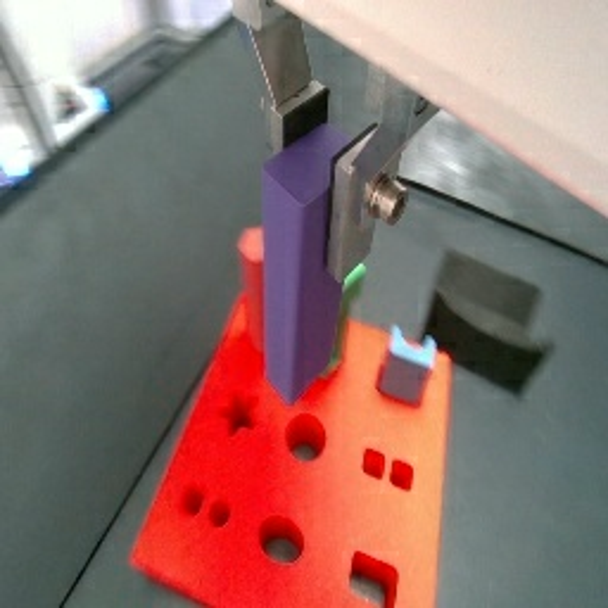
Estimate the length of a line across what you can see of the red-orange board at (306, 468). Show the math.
Actual span ≈ 23.1 cm
Edges: (179, 444), (441, 494)
Span in pixels = sqrt((441 - 179)^2 + (494 - 444)^2) = 267 px
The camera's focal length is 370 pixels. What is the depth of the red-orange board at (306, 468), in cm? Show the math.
Depth = focal length * actual span / span in pixels = 370 * 23.1 / 267 = 32.0 cm
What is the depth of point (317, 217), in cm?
12.9
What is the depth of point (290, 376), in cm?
18.3
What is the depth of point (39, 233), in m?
0.33
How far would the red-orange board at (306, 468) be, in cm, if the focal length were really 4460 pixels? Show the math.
Depth = focal length * actual span / span in pixels = 4460 * 23.1 / 267 = 385.9 cm
